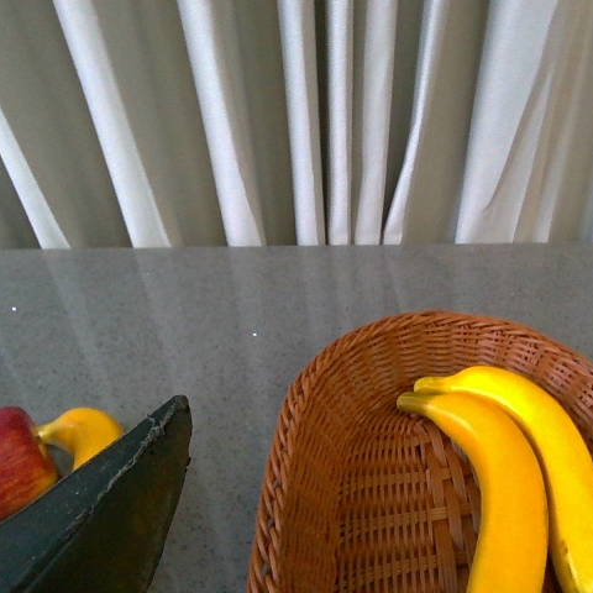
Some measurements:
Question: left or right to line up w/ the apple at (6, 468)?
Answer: Left

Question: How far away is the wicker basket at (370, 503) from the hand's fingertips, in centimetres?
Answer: 25.4 cm

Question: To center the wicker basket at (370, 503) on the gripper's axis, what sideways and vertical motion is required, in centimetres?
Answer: Right: 0.2 cm, down: 21.1 cm

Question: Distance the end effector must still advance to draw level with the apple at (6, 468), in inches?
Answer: 5.5 in

